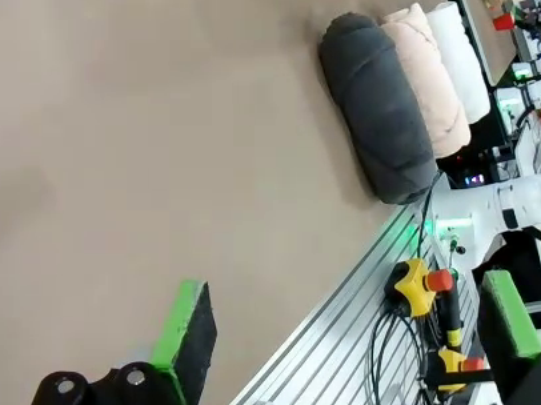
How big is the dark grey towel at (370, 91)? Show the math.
True size ≈ 21.0 cm
Opposite edges: (340, 16), (416, 200)
Size in pixels = √((416 - 340)² + (200 - 16)²) = 199 px
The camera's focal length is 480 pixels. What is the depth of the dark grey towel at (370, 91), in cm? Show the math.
Depth = focal length · true size / size in pixels = 480 · 21.0 / 199 = 50.7 cm
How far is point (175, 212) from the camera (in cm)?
29.8
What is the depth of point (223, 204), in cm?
33.8
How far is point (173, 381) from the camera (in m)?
0.094
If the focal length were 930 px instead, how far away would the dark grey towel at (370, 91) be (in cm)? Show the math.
Depth = focal length · true size / size in pixels = 930 · 21.0 / 199 = 98.1 cm
